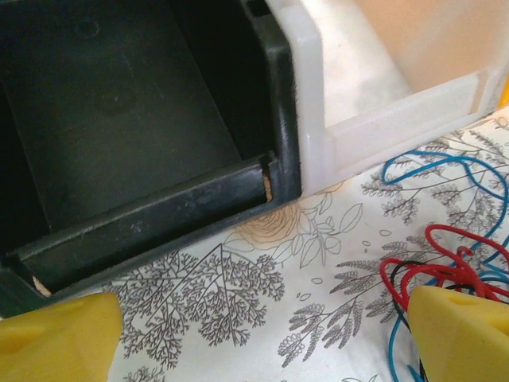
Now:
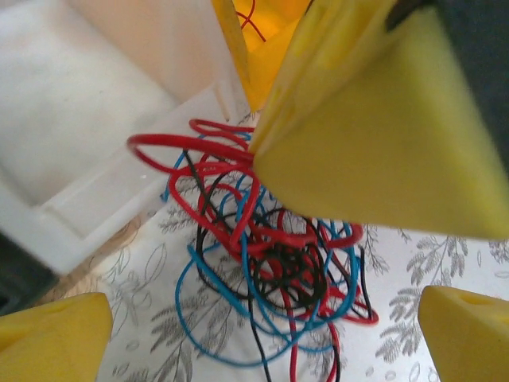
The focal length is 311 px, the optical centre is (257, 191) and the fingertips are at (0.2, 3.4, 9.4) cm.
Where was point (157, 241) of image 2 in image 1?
[356, 199]
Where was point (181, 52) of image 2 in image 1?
[457, 30]
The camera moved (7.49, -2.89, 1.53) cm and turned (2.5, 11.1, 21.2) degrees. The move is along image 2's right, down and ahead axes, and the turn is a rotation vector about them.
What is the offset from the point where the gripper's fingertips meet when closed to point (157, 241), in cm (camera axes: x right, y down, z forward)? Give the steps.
Match in image 1: (356, 199)
Lens distortion: small
With the camera's turn undone = (356, 199) rotated by (-2.5, -11.1, -21.2) degrees = (293, 188)
Parallax in x = 293 - 157 = 136 px
Pixels from centre = 293 - 257 = 36 px
Depth = (focal length * move right - pixels from centre * move ahead) / parallax = (311 * 7.49 - 36 * 1.53) / 136 = (2329.39 - 55.08) / 136 = 2274.31 / 136 = 16.7 cm
Right of the camera = (x - centre x) * depth / focal length = (157 - 257) * 16.7 / 311 = -5.4 cm
Down from the camera = (y - centre y) * depth / focal length = (241 - 191) * 16.7 / 311 = 2.7 cm
Offset = (right, down, depth) - fingertips = (-5.4, 2.7, 16.7) - (0.2, 3.4, 9.4) = (-5.6, -0.7, 7.3) cm
Between the fingers? no
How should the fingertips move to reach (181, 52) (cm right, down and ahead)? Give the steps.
Match in image 1: (457, 30)
Lens distortion: small
With the camera's turn undone = (457, 30) rotated by (-2.5, -11.1, -21.2) degrees = (319, 14)
Parallax in x = 319 - 181 = 138 px
Pixels from centre = 319 - 257 = 62 px
Depth = (focal length * move right - pixels from centre * move ahead) / parallax = (311 * 7.49 - 62 * 1.53) / 138 = (2329.39 - 94.86) / 138 = 2234.53 / 138 = 16.2 cm
Right of the camera = (x - centre x) * depth / focal length = (181 - 257) * 16.2 / 311 = -4.0 cm
Down from the camera = (y - centre y) * depth / focal length = (52 - 191) * 16.2 / 311 = -7.2 cm
Offset = (right, down, depth) - fingertips = (-4.0, -7.2, 16.2) - (0.2, 3.4, 9.4) = (-4.2, -10.6, 6.8) cm
Between the fingers? no
